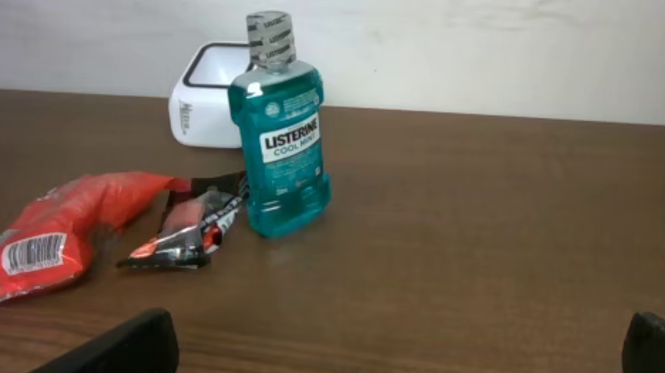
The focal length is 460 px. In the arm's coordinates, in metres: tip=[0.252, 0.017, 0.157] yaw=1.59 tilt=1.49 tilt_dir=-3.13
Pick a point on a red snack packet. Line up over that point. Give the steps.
Red snack packet: at (39, 254)
Going straight down, the gripper lands: below the picture
Offset right in the picture ~ -0.228 m
Offset up in the picture ~ 0.160 m
Picture right, in the arm's axes = (cos(yaw), sin(yaw)) = (cos(1.59), sin(1.59)) = (-0.019, 1.000)
Picture up, in the arm's axes = (-sin(yaw), cos(yaw)) = (-1.000, -0.019)
Move = offset right * picture right + offset up * picture up = -0.228 * (-0.019, 1.000) + 0.160 * (-1.000, -0.019) = (-0.156, -0.231) m
Target = tip + move = (0.252, 0.017) + (-0.156, -0.231) = (0.096, -0.214) m
Length of the move = sqrt((-0.156)**2 + (-0.231)**2) = 0.279 m
Lined up already (within 0.02 m)? 0.279 >= 0.02, so no
